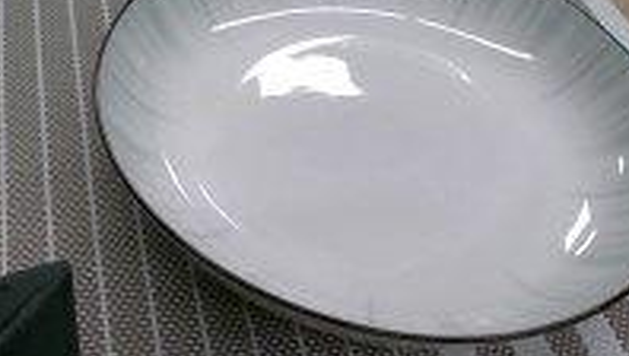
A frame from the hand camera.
Q1. What distance separates the spot at (395, 205) from the plate located at (392, 141)?
a) 6 centimetres
b) 3 centimetres
c) 12 centimetres
A1. b

Q2. How far is the spot at (481, 243) away from the spot at (443, 65)?
a) 6 centimetres
b) 9 centimetres
c) 12 centimetres
d) 4 centimetres
A2. b

Q3. From where this photo was taken, how far away is the plate located at (392, 141)?
a) 13 centimetres
b) 47 centimetres
c) 7 centimetres
d) 25 centimetres
A3. d

Q4. distance from camera to the spot at (443, 65)?
a) 7 centimetres
b) 28 centimetres
c) 14 centimetres
A4. b

Q5. Can you tell me which is farther away, the spot at (395, 205) or the spot at (331, 351)?
a) the spot at (331, 351)
b) the spot at (395, 205)
A5. b

Q6. What's the z-distance of the spot at (230, 195) from the camera?
a) 14 centimetres
b) 9 centimetres
c) 21 centimetres
d) 6 centimetres
A6. c

Q7. Is the spot at (481, 243) less than 50 centimetres away from where the picture was taken?
a) Yes
b) No
A7. a

Q8. Estimate how far from the lens the spot at (42, 96) is.
a) 24 centimetres
b) 41 centimetres
c) 70 centimetres
d) 14 centimetres
A8. a

